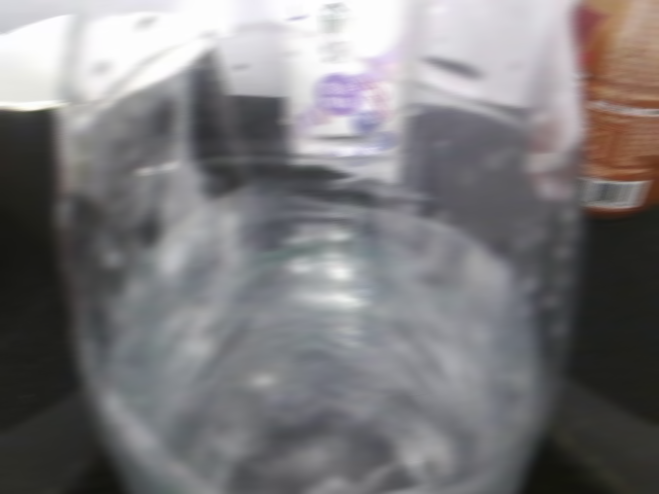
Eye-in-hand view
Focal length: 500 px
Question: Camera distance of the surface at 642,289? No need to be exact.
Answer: 19 cm

